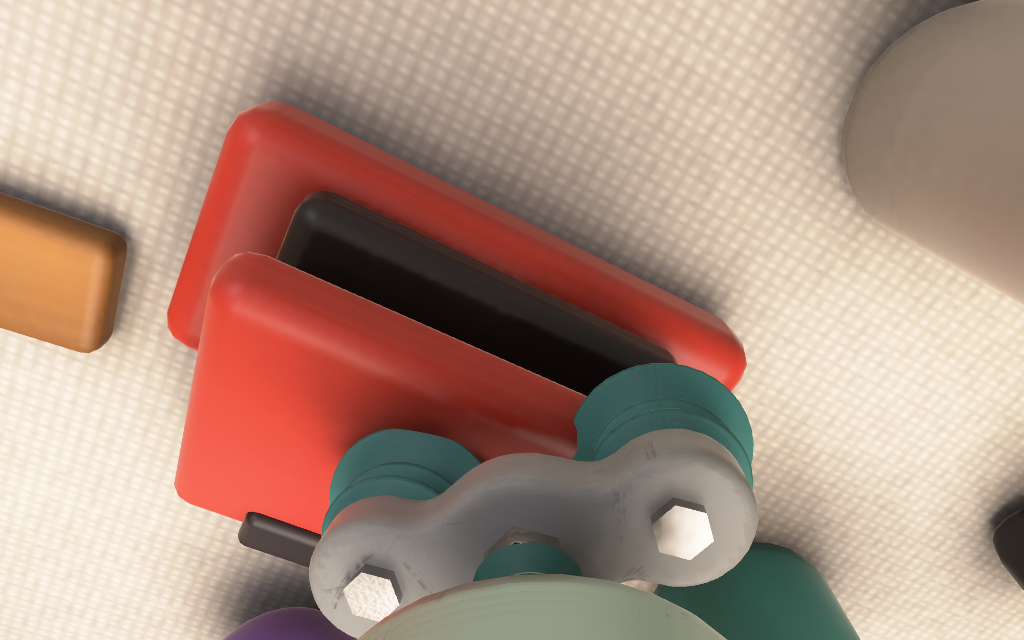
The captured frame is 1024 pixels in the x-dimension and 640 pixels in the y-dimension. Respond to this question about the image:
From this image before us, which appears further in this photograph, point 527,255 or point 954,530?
point 954,530

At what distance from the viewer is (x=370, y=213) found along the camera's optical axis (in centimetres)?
13.2

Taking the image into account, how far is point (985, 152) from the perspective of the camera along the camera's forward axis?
11.1 cm

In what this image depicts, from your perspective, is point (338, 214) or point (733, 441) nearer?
point (733, 441)

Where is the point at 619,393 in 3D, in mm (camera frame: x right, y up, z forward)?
(19, -13, 115)

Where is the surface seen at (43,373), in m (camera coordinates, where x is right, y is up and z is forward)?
(-0.126, -0.014, 0.178)

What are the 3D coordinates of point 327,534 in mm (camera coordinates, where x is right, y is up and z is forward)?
(-29, -34, 103)

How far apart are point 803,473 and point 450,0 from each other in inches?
6.50

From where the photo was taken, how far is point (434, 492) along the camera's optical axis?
0.111m

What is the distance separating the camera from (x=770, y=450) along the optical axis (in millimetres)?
197

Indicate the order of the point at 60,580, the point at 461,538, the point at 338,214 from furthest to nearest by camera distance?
the point at 60,580 > the point at 338,214 > the point at 461,538

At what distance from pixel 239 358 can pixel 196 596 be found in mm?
142

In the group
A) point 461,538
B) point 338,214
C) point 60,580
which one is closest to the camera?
point 461,538

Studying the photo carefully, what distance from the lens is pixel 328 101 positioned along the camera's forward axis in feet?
0.493

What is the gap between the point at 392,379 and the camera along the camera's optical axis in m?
0.112

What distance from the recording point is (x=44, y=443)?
0.187m

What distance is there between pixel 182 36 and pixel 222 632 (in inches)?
7.33

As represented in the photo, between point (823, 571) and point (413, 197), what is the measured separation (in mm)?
184

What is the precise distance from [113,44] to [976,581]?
0.973 ft

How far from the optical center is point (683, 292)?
174 millimetres

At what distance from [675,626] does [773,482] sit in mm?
155

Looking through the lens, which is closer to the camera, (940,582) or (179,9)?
(179,9)

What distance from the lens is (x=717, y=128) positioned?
15.6cm
